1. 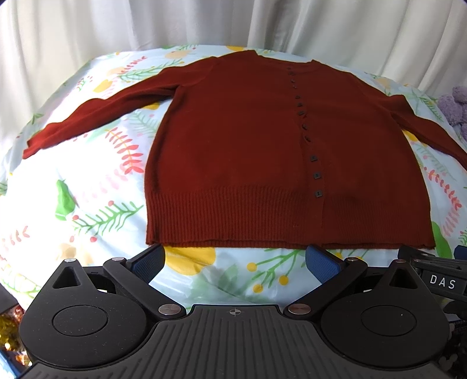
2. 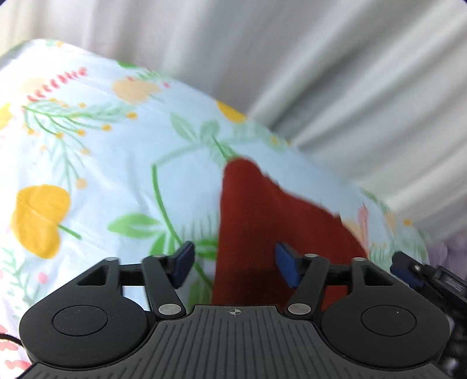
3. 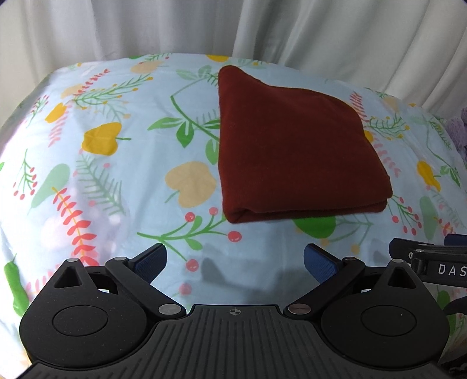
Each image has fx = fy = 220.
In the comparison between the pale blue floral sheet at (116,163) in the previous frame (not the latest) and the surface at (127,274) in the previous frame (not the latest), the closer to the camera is the surface at (127,274) in the previous frame (not the latest).
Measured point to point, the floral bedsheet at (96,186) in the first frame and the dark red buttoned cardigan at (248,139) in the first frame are 0.248 m apart.
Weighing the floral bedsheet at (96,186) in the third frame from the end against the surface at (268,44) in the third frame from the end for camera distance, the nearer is the floral bedsheet at (96,186) in the third frame from the end.
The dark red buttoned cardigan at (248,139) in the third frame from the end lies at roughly 0.334 m from the camera.
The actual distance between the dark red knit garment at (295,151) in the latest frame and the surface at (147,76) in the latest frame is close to 0.350 m.
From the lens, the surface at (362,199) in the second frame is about 0.425 m away.
